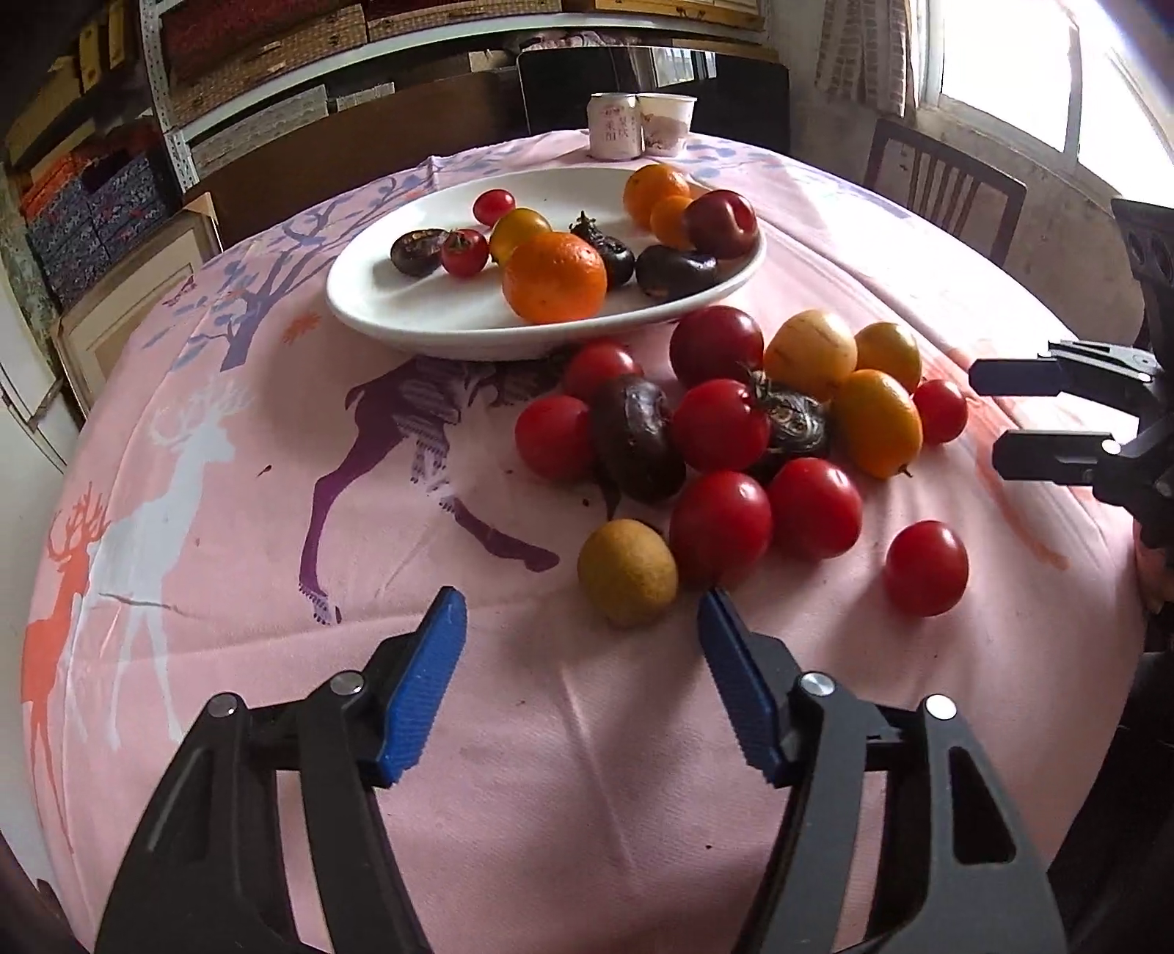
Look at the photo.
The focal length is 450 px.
<question>To shift the view from the red tomato seen at (927, 564) toward the small yellow fruit seen at (625, 561), should the camera pan right or left?</question>
<answer>left</answer>
<question>Suppose a robot drags the red tomato seen at (927, 564) a little to the right. Relative to the image, is that away from the centre or toward the centre?</question>
<answer>away from the centre</answer>
